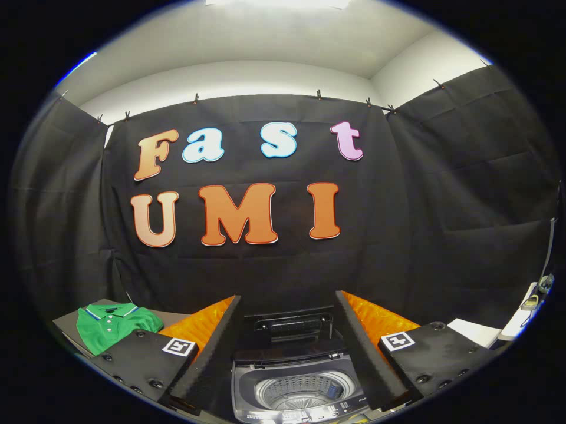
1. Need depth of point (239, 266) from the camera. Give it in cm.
Approx. 90.4cm.
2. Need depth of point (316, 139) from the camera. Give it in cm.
Approx. 105.5cm.
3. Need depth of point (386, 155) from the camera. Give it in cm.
Approx. 110.8cm.
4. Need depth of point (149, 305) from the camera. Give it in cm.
Approx. 92.0cm.
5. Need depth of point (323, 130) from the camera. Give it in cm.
Approx. 107.9cm.
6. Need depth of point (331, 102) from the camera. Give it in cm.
Approx. 114.6cm.
